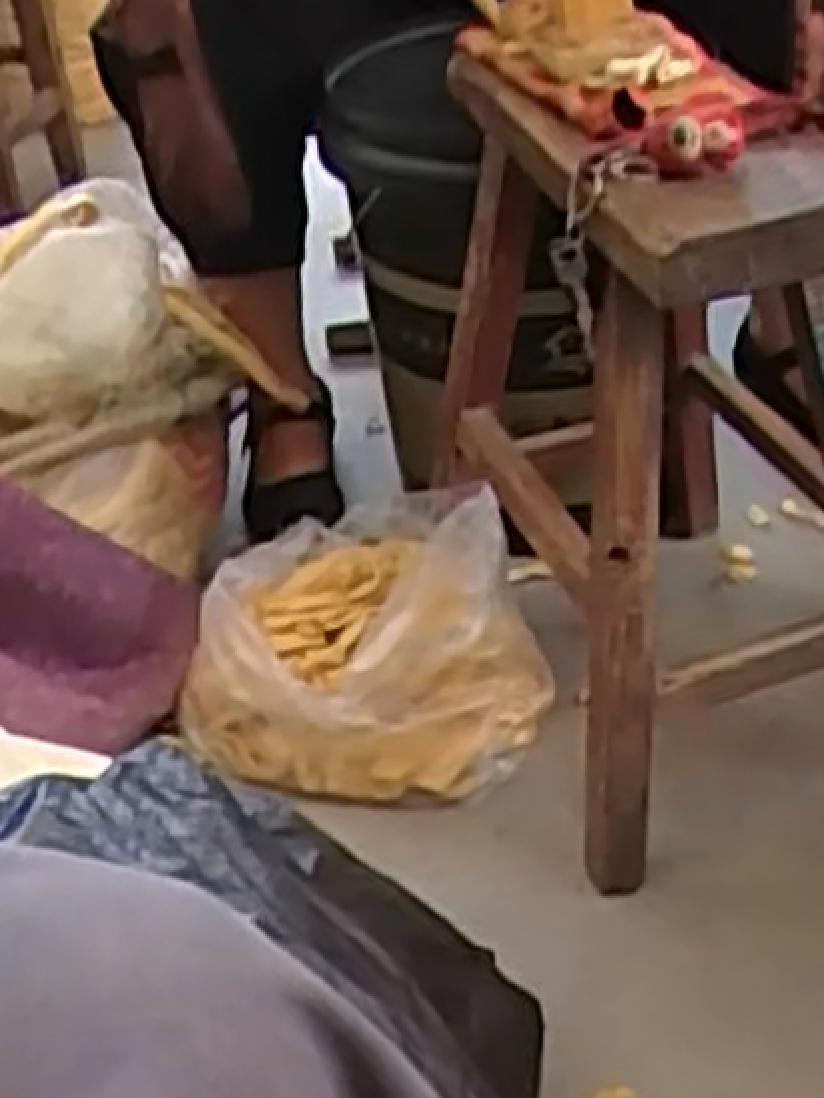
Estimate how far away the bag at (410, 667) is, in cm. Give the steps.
Edges: (185, 681), (555, 681)
Actual size ≈ 26.1 cm
Apparent size = 555 − 185 = 370 px
Focal length ≈ 1570 px
Depth = focal length × actual size ÷ apparent size = 1570 × 26.1 ÷ 370 = 110.7 cm
